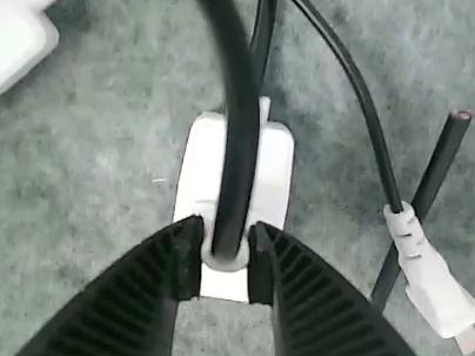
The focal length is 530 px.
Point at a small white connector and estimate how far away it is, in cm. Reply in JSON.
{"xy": [434, 286], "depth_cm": 14.0}
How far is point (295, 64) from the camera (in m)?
0.139
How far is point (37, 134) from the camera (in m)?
0.143
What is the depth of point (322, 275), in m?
0.109
